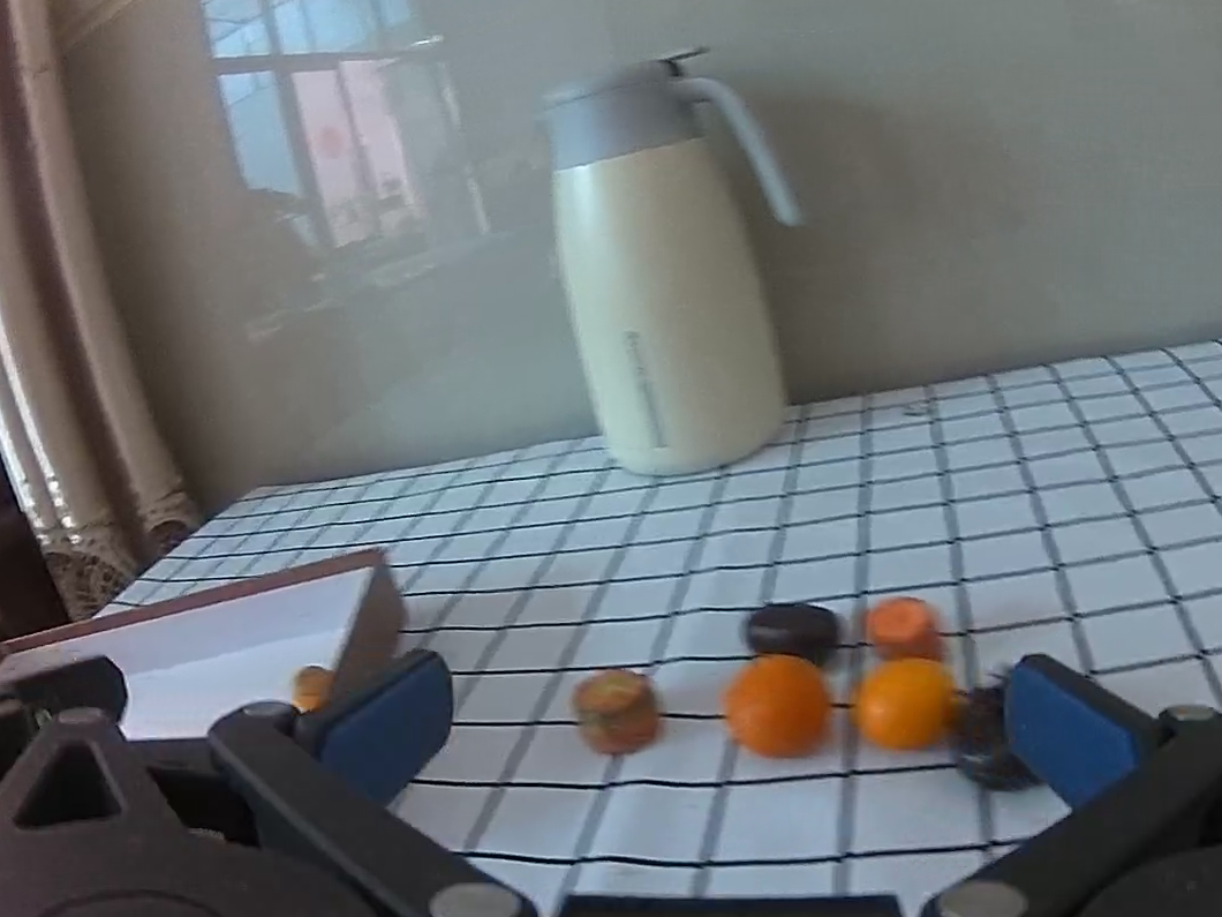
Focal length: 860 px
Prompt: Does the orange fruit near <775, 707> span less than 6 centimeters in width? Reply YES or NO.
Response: YES

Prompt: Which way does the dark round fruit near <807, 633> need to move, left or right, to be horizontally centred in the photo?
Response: left

